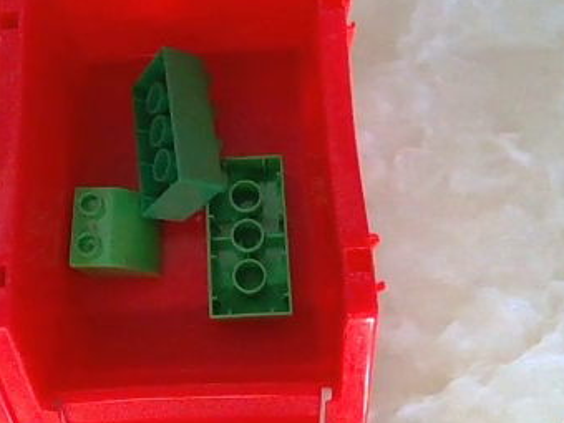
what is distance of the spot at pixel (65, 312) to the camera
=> Roughly 0.243 metres.
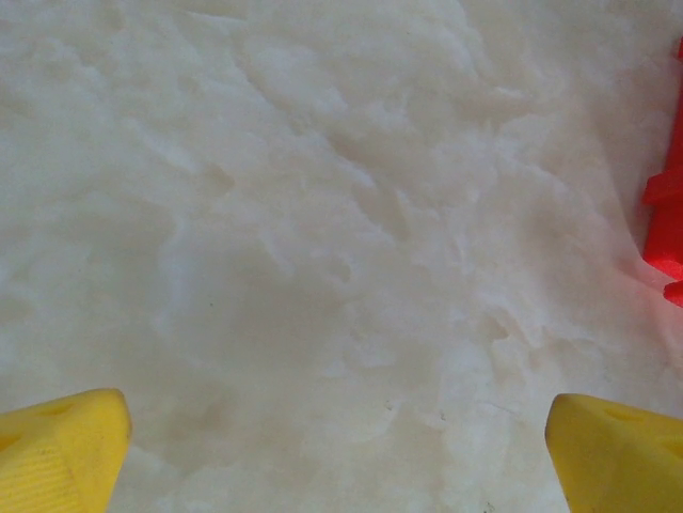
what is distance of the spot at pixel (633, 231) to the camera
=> Roughly 0.193 metres.
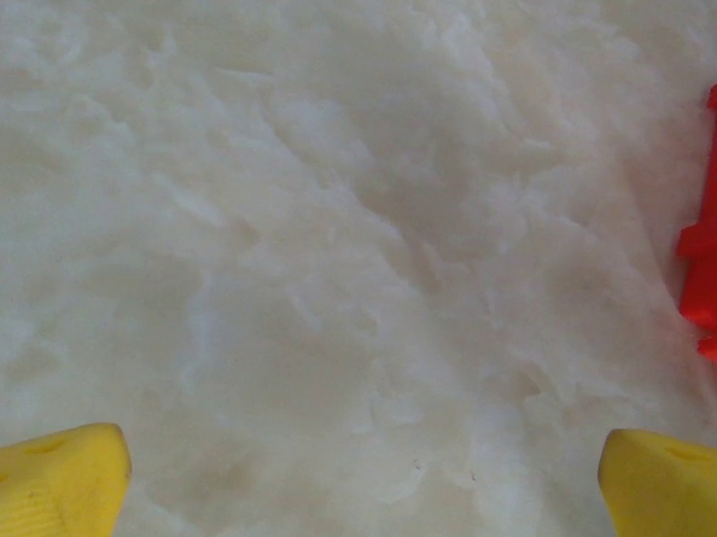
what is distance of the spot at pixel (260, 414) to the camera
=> Roughly 0.158 metres.
